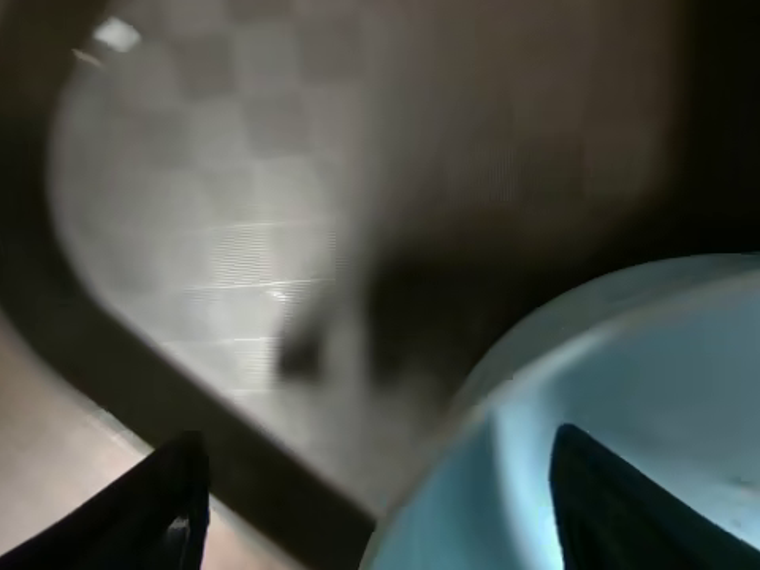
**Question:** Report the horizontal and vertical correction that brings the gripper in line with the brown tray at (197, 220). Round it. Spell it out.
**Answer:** Four centimetres left and four centimetres up

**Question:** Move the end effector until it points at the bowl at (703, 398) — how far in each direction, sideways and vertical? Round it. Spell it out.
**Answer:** Seven centimetres right and one centimetre up

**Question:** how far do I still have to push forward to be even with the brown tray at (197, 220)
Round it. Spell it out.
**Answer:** Three centimetres

